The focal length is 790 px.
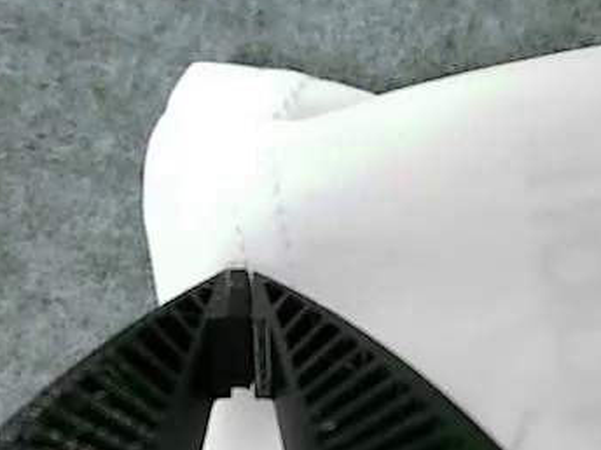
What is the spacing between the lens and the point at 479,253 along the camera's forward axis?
13.4 centimetres

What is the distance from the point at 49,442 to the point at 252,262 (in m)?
0.051

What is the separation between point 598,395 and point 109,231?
8.7 centimetres

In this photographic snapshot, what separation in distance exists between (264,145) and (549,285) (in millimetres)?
53

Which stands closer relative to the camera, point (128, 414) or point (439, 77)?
point (128, 414)

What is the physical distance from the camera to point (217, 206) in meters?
0.133

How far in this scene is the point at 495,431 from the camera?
0.137m

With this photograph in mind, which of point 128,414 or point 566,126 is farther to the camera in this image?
point 566,126

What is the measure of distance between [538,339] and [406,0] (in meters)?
0.061

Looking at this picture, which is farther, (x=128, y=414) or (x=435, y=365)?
(x=435, y=365)

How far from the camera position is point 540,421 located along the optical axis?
0.136 metres

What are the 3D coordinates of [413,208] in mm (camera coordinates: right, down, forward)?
(19, -3, 133)

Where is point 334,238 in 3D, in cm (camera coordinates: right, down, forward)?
(0.6, 0.2, 13.4)

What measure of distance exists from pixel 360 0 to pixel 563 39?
0.035m

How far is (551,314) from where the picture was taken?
0.443 ft

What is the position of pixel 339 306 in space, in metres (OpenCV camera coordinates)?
(0.007, 0.014, 0.135)

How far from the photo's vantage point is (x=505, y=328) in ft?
0.443

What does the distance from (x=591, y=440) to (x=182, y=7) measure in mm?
100

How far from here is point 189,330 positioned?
112 millimetres

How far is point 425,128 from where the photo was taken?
0.132 meters

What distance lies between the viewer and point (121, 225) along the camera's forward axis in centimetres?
13.8
